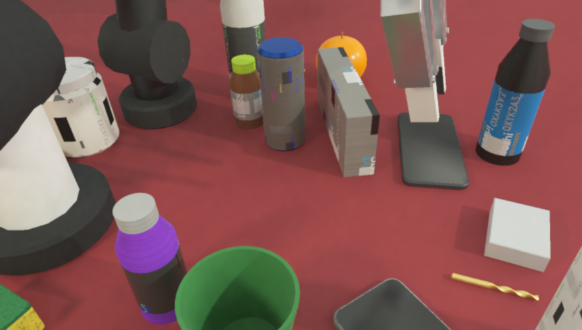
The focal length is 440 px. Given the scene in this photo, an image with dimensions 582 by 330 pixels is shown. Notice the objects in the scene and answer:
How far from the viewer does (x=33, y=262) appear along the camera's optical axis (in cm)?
40.7

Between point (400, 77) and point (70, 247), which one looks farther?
point (70, 247)

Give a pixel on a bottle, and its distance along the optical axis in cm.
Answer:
[516, 95], 46.7 cm

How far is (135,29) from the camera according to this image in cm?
55.1

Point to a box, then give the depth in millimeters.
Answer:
(519, 234), 411 millimeters

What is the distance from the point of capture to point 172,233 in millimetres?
340

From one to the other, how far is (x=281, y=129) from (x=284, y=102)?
0.04 metres

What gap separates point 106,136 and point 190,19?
1.582 feet

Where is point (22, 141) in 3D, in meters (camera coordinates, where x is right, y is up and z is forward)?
(-0.231, 0.020, 0.376)

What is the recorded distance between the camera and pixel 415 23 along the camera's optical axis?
274 mm

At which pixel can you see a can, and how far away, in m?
(282, 92), 0.504 m

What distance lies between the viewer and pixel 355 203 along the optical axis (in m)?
0.48

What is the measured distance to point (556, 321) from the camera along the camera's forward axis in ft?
0.97

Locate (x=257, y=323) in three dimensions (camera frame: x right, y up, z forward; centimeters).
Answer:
(-2.8, -13.2, 36.5)

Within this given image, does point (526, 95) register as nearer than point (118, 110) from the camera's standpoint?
Yes

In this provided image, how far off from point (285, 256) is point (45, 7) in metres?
0.99

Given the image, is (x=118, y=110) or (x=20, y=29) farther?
(x=118, y=110)

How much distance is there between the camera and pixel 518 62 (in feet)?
1.49

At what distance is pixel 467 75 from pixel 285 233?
0.44 metres

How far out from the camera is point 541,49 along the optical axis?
0.45 m
